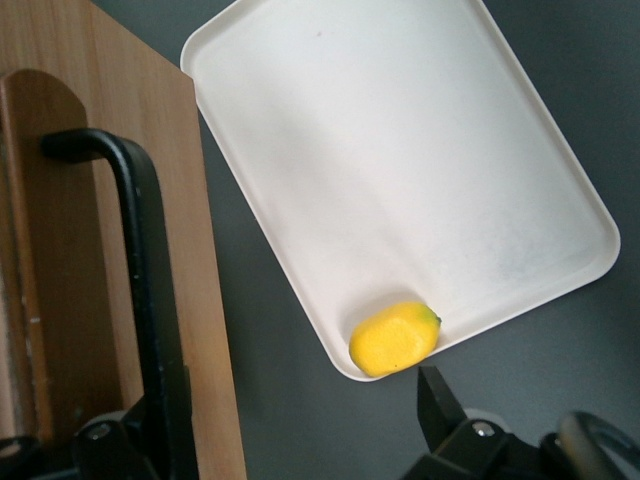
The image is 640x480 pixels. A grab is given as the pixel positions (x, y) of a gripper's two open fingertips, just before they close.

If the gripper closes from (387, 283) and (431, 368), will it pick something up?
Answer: Yes

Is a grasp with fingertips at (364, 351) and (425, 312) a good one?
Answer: No

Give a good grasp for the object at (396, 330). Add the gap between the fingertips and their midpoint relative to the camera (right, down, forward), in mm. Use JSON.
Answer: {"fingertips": [[376, 297], [413, 367]], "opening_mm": 71, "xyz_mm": [63, 83, 348]}

